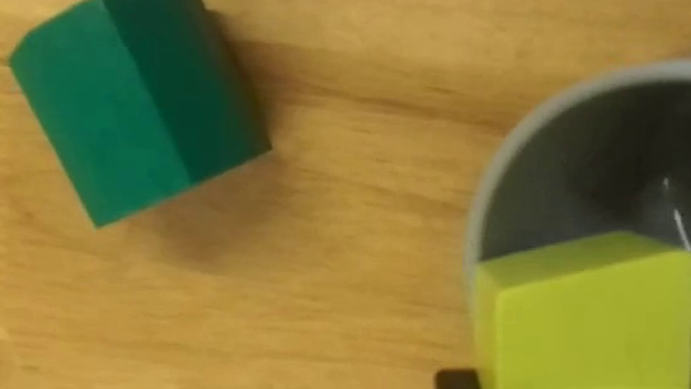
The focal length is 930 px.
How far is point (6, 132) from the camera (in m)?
0.215
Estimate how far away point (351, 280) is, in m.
0.214
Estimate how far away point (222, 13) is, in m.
0.202
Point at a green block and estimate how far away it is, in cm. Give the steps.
Pixel: (135, 90)
Endpoints: (49, 141), (226, 49)
Apparent size = √((226 − 49)² + (141 − 49)²) = 199 px
Physical size ≈ 3.8 cm
Distance from the camera = focal length × physical size / apparent size = 930 × 3.8 / 199 = 17.8 cm
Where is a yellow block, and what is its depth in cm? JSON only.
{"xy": [587, 300], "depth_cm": 12.8}
